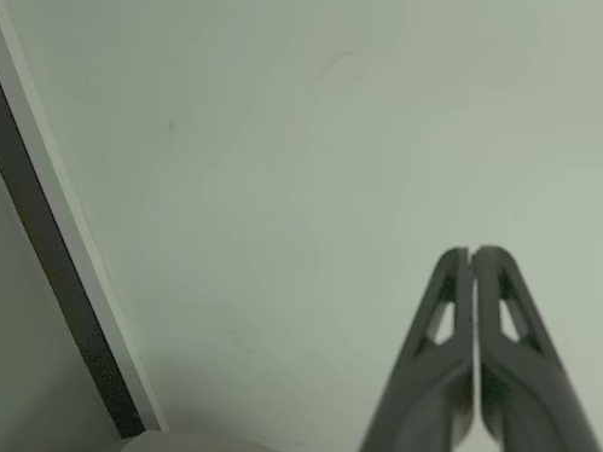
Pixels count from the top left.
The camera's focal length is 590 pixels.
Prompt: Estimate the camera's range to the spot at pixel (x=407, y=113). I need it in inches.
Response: 22.5 in

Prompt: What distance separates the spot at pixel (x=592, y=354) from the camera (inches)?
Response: 26.7 in

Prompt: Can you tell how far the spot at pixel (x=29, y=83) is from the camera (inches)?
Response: 26.0 in

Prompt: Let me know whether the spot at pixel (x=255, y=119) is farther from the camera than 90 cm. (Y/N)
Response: N

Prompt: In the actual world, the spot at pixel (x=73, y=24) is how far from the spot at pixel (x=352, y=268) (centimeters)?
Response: 36.7 cm

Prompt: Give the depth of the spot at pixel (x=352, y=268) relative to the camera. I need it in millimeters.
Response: 694 mm

